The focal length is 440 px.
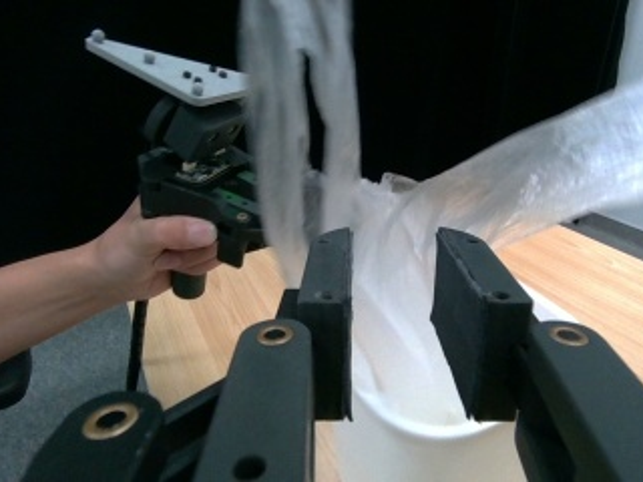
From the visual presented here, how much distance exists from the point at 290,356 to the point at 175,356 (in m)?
0.428

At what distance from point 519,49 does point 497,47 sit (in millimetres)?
78

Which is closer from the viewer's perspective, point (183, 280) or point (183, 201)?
point (183, 201)

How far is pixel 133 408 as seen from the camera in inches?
2.26

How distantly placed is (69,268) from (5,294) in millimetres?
54

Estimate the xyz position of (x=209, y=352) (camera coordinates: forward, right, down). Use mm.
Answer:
(456, -113, 114)

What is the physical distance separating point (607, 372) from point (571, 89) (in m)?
1.594

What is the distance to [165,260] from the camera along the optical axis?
11.28 inches

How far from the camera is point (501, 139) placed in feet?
5.137

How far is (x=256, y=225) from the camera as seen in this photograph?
0.809 feet

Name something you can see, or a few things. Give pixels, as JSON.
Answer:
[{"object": "bin", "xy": [404, 426]}]

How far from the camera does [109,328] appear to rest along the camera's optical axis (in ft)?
5.031

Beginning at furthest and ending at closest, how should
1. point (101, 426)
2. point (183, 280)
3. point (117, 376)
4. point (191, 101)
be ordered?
point (117, 376) > point (183, 280) > point (191, 101) > point (101, 426)

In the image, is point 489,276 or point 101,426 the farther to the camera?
point 489,276

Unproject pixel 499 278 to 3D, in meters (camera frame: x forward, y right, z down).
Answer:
(0.082, 0.034, 0.007)

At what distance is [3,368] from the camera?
1.372 ft

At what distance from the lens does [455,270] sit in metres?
0.089

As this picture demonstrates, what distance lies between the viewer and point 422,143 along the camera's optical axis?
1555 millimetres
